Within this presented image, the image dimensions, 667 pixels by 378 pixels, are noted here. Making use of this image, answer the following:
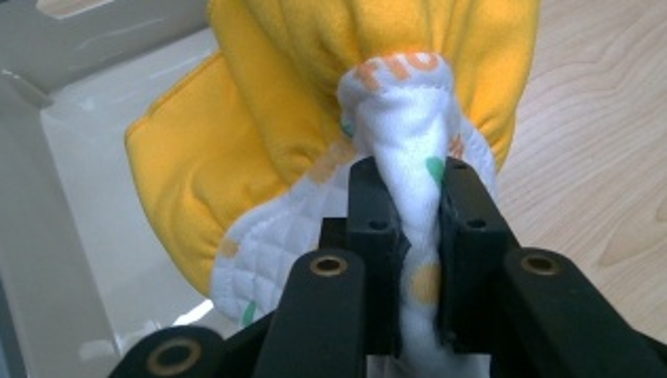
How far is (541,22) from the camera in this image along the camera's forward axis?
35.0 cm

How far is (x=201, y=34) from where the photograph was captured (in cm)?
34.6

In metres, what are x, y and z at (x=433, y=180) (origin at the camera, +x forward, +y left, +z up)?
(0.090, -0.020, 0.002)

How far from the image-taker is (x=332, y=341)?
5.8 centimetres

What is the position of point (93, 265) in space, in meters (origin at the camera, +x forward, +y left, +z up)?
(0.300, 0.150, -0.047)

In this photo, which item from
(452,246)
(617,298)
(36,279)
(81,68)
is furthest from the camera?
(81,68)

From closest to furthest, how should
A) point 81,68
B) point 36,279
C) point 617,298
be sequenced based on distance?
point 36,279 < point 617,298 < point 81,68

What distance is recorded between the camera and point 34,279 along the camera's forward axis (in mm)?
241

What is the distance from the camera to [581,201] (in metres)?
0.31

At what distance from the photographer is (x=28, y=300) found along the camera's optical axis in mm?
229

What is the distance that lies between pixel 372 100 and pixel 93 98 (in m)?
0.30

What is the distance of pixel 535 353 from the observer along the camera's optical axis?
0.06m

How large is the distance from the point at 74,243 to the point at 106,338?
0.06 metres

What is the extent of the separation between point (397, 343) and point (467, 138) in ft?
0.21

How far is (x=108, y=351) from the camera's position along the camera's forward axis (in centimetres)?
27.4

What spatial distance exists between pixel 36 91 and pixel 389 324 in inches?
12.76

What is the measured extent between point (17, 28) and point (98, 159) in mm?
91

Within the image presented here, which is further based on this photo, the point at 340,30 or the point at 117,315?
the point at 117,315

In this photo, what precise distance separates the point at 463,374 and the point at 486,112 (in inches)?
3.06

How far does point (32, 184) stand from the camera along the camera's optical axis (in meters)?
0.28

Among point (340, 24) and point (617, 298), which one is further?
point (617, 298)

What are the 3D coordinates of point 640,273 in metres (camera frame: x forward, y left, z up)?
(0.293, -0.204, -0.056)

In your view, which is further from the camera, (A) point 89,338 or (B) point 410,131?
(A) point 89,338
